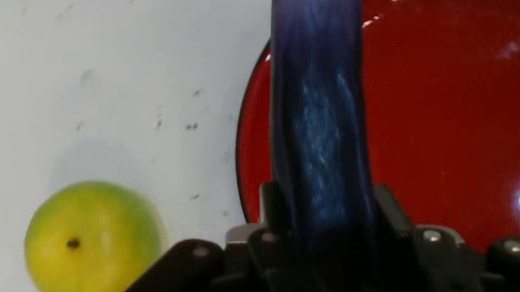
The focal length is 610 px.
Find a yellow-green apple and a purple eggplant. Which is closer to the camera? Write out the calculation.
Yellow-green apple: pixel (92, 244), depth ≈ 36.3 cm
Purple eggplant: pixel (319, 81), depth ≈ 15.4 cm
Depths: 15.4 < 36.3
Closer to the camera: purple eggplant
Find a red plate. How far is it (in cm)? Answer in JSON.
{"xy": [459, 70], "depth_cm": 36.1}
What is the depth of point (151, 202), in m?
0.425
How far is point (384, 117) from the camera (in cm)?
37.3
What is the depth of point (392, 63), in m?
0.377
